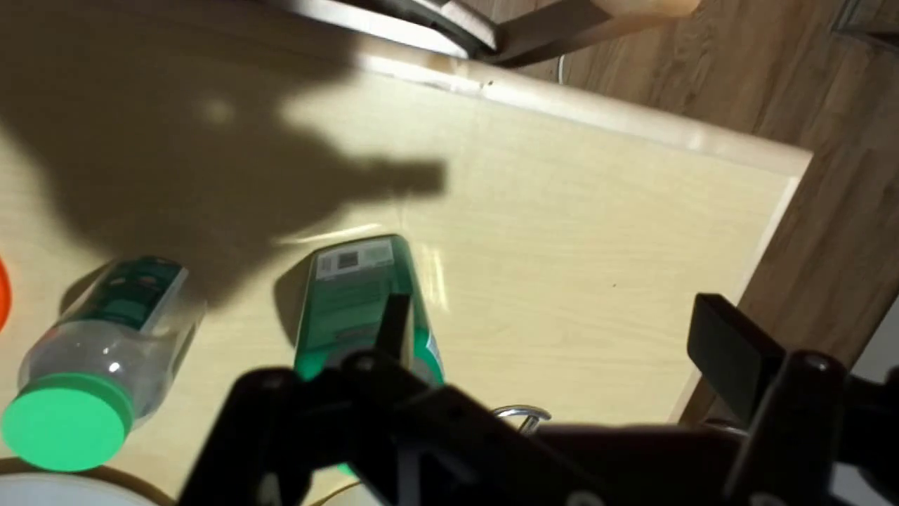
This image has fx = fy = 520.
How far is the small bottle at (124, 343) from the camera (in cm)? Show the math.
Real size ~ 15.6 cm
Edge pixels: (23, 458), (187, 272)
Size in the image = sqrt((187 - 23)**2 + (458 - 272)**2) = 248 px
Depth = focal length * real size / size in the image = 520 * 15.6 / 248 = 32.7 cm
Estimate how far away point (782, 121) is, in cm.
132.7
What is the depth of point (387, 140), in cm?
41.3
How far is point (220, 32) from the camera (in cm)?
36.2
